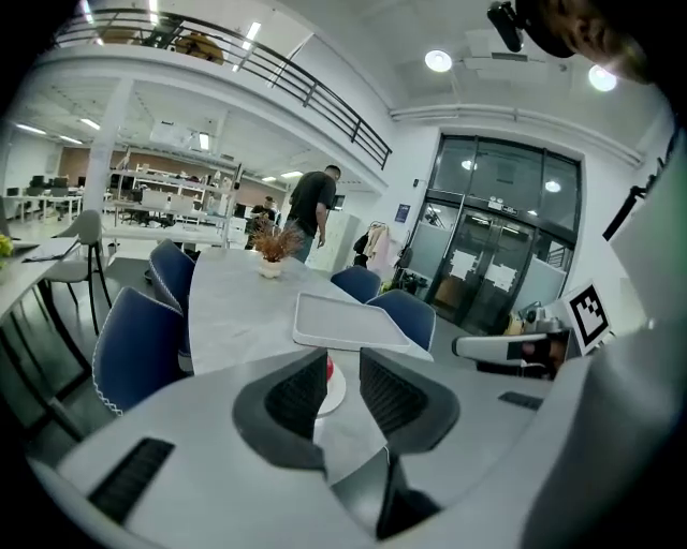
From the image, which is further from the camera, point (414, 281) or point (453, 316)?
point (414, 281)

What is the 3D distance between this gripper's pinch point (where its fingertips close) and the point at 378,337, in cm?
46.1

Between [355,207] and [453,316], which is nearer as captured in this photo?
[453,316]

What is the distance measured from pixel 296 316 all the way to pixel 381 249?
330.8 centimetres

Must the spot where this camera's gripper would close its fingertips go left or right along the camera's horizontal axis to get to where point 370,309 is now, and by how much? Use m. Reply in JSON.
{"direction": "right", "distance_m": 0.117}

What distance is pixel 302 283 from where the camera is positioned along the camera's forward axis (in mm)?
790

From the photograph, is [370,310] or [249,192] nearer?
[370,310]

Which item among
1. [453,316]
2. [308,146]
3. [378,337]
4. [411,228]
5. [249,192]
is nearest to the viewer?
[378,337]

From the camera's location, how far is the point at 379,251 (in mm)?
3521

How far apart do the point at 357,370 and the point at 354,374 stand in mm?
19

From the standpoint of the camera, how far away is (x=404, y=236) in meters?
3.380

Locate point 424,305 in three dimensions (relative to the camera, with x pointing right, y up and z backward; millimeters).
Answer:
(442, -177, -816)

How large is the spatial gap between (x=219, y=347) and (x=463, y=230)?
4.043m

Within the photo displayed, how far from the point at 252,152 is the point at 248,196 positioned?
2.160 metres

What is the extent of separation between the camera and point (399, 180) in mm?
3646

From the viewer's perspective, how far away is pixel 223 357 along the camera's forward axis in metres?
0.269

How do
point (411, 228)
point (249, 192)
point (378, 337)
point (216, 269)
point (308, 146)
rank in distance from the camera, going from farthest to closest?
point (249, 192) → point (411, 228) → point (308, 146) → point (216, 269) → point (378, 337)

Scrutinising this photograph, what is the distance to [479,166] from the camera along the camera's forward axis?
263.2 centimetres

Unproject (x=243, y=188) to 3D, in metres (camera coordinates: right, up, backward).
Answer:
(-3.627, 3.079, -4.993)

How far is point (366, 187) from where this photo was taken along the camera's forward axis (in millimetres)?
3923

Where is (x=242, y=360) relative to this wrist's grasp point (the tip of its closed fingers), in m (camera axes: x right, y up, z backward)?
(-0.218, -0.132, -0.173)

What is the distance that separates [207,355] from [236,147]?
504.5cm

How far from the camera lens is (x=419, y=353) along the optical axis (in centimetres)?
50.8

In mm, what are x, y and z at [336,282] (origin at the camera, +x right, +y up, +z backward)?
(-48, -79, -1250)

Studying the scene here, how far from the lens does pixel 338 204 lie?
17.861ft

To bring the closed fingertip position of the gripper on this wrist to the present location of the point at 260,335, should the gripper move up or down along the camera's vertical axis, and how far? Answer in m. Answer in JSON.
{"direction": "down", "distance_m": 0.108}

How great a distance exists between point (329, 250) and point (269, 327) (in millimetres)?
4203
